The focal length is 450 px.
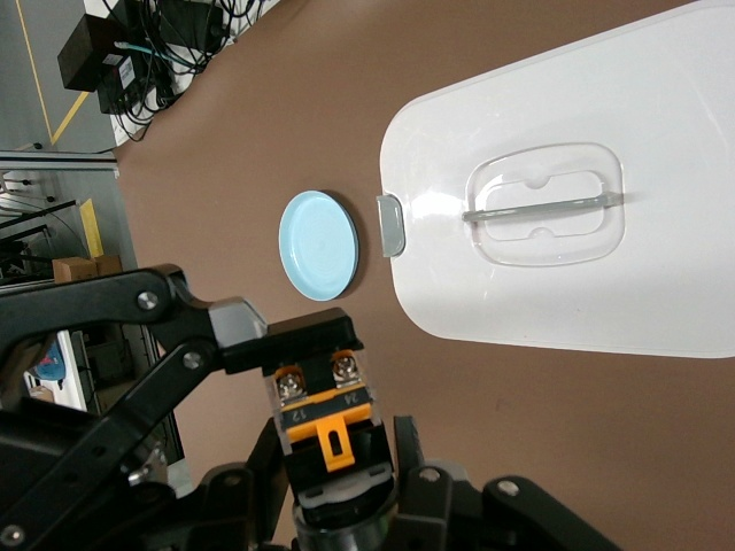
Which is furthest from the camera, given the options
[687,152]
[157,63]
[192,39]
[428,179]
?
[157,63]

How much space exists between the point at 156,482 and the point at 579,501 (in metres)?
0.561

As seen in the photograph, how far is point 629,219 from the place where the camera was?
324 millimetres

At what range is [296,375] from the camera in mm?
96

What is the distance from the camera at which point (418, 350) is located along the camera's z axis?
0.649 meters

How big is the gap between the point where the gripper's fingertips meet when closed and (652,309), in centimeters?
27.4

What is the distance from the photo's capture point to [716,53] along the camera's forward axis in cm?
27.7

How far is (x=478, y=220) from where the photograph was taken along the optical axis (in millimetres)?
397

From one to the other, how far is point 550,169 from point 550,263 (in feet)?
0.250

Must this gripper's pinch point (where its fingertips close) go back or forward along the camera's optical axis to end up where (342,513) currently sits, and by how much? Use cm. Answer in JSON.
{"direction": "back", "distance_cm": 6.6}

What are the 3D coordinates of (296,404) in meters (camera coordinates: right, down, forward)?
(-0.016, 0.027, 0.095)

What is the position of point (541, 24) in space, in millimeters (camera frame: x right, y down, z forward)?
(185, -273, 475)

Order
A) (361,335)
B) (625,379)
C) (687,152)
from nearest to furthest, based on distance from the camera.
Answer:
(687,152) < (625,379) < (361,335)

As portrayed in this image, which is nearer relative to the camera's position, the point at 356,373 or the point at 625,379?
the point at 356,373

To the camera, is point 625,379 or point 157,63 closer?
point 625,379

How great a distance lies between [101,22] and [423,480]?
1218 mm

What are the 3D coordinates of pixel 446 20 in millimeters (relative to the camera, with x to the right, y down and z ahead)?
(94, -317, 543)

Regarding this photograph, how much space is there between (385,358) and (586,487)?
1.031 ft

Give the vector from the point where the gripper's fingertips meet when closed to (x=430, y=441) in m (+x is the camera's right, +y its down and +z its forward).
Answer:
(0.100, 0.186, 0.499)

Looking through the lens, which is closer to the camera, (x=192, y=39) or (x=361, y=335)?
(x=361, y=335)

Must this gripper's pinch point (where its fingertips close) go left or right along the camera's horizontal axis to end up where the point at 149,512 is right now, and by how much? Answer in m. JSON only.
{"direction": "left", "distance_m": 0.040}

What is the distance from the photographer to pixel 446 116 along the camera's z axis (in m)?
0.404

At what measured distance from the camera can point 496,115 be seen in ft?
1.228

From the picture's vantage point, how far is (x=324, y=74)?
68.3 cm

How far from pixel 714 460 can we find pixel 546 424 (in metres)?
0.164

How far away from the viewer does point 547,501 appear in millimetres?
104

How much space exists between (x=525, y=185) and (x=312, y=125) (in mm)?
444
